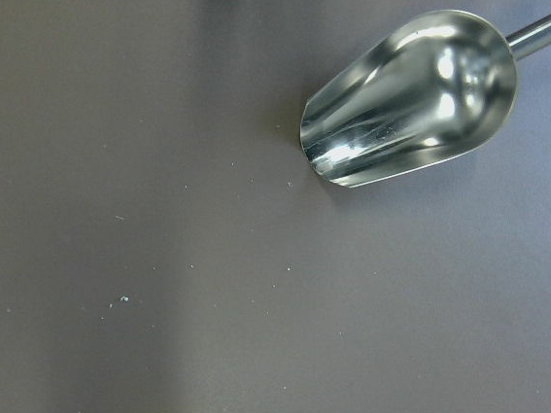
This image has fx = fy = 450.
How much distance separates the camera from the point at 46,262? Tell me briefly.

It's roughly 30.9 cm from the lens.

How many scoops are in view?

There is one scoop in view.

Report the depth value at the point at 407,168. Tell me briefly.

The camera is 31.2 cm from the point at 407,168.

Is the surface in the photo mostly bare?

Yes, most of the surface is bare apart from small specks.

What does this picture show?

A shiny metal scoop lies at the upper right of a plain grey surface dotted with a few tiny specks.

